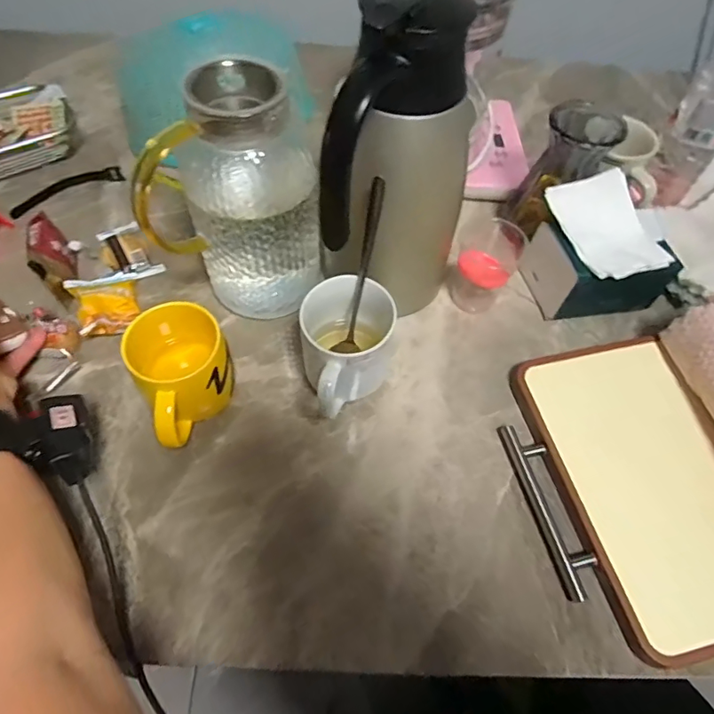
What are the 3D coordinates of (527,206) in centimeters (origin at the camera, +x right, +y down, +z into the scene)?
(20.0, -17.6, 57.8)

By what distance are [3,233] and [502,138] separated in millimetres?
625

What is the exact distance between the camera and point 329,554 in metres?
0.409

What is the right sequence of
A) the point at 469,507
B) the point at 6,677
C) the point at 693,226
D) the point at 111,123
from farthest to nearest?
the point at 111,123, the point at 693,226, the point at 469,507, the point at 6,677

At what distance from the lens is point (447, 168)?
43.3 centimetres

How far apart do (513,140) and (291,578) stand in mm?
583

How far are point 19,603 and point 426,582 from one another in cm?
27.7

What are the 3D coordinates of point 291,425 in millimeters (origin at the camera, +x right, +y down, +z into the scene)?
(-61, 65, 464)

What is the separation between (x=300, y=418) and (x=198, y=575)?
0.509 feet

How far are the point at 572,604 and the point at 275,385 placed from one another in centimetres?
31.5

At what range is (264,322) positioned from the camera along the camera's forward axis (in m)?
0.513

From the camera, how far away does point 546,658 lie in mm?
372

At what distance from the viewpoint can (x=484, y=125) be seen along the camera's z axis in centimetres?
61.2

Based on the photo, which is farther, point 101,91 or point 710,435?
point 101,91

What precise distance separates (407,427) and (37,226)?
42.8 centimetres

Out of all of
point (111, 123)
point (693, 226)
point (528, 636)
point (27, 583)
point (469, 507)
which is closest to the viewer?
point (27, 583)

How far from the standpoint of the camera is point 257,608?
1.259ft

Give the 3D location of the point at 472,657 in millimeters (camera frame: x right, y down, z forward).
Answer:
(87, 226, 371)

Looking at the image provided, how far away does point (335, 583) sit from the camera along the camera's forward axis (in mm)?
398

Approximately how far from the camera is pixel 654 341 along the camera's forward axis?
1.664 ft

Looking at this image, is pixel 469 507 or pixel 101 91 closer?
pixel 469 507

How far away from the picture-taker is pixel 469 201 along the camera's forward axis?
62.7 centimetres
